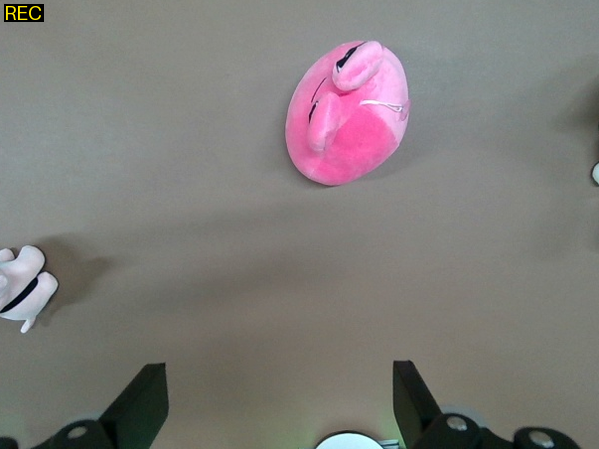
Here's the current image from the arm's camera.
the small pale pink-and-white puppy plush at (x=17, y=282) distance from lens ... 60 cm
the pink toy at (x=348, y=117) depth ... 44 cm
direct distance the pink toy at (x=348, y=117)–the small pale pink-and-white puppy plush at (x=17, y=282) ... 56 cm
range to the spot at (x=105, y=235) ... 65 cm
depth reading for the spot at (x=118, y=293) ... 67 cm
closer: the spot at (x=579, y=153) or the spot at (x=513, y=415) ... the spot at (x=579, y=153)
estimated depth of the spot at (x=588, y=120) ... 56 cm
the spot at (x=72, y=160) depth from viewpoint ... 63 cm
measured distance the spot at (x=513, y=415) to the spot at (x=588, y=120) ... 51 cm
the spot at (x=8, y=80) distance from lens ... 61 cm
